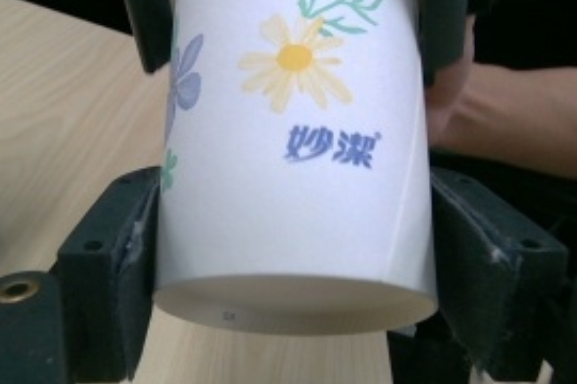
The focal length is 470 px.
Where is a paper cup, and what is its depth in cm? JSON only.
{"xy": [293, 214], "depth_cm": 7.1}
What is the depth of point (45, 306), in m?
0.063
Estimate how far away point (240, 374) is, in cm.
21.1
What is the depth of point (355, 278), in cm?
7.1
